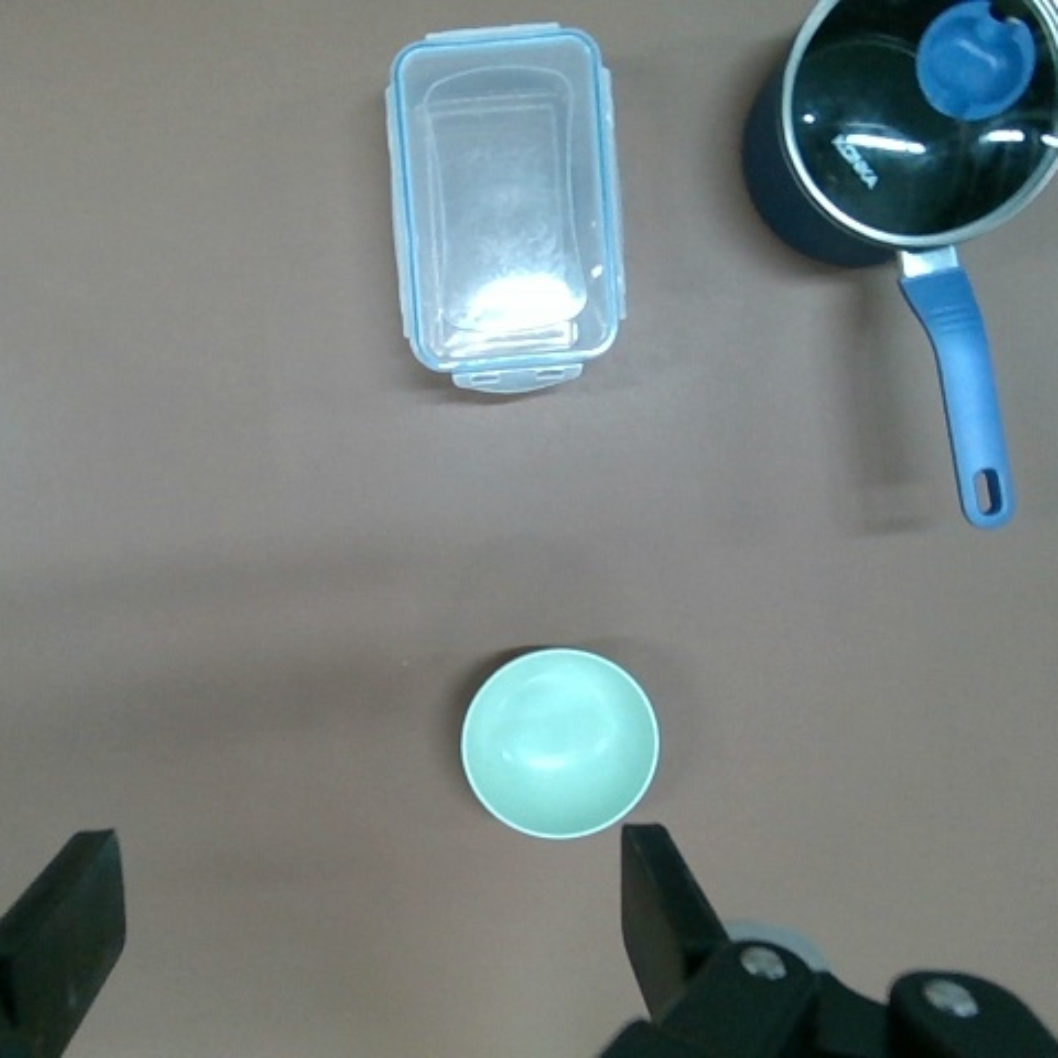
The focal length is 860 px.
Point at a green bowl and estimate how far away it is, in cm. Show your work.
Position in the image: (563, 743)
Endpoints: (461, 743), (660, 743)
Size in the image = 660 - 461 = 199 px
Physical size ≈ 13.9 cm
Distance = focal length · physical size / size in the image = 860 · 13.9 / 199 = 60.1 cm
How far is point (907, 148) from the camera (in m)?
0.513
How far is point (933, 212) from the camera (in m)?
0.519
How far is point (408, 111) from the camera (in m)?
0.539
